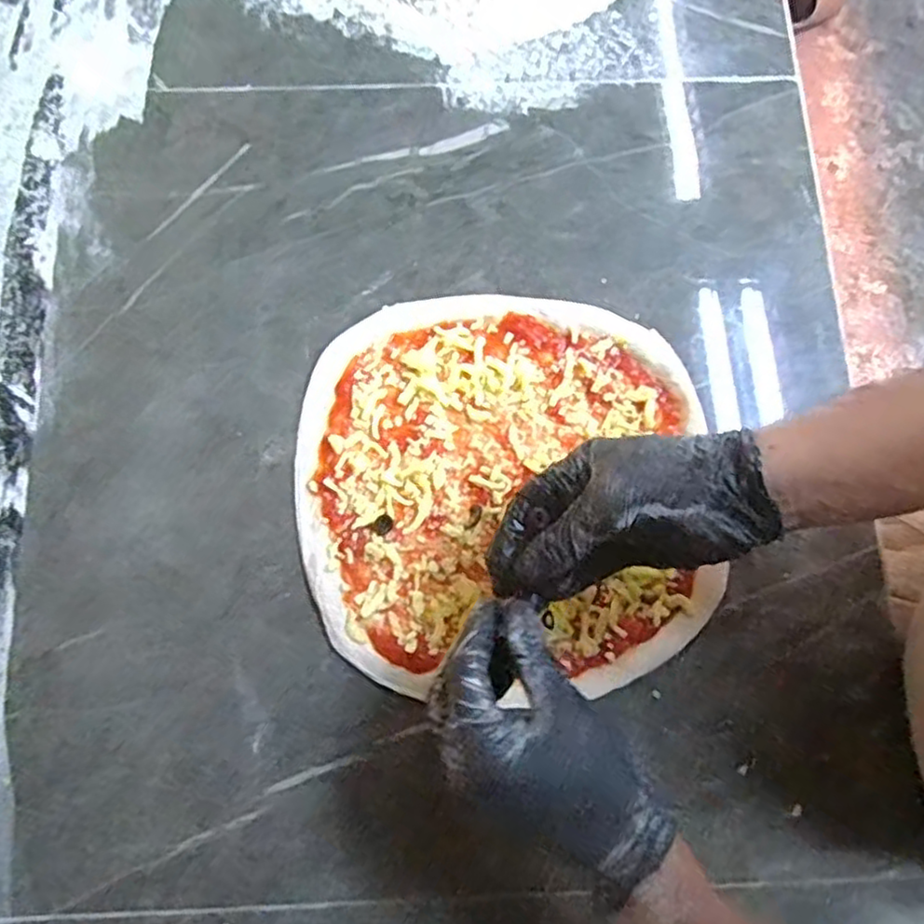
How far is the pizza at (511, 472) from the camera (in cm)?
47.5
